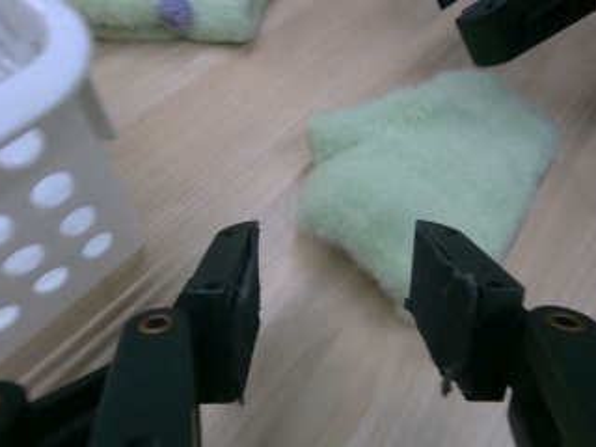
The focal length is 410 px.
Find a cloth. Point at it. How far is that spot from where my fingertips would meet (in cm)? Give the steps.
Where the fingertips would meet: at (339, 250), depth ~ 11.4 cm
Cloth: at (442, 159), depth ~ 13.3 cm
Ahead = object depth - fingertip depth = 13.3 - 11.4 = 1.9 cm
Right of the fingertips ~ 3.5 cm
Down from the fingertips ~ -2.9 cm
Straight-line distance = sqrt(ahead**2 + right**2 + down**2) = sqrt(1.9**2 + 3.5**2 + (-2.9)**2) = 4.9 cm
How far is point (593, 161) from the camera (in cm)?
18.1
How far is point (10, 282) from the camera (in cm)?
9.8
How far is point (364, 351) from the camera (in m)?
0.13
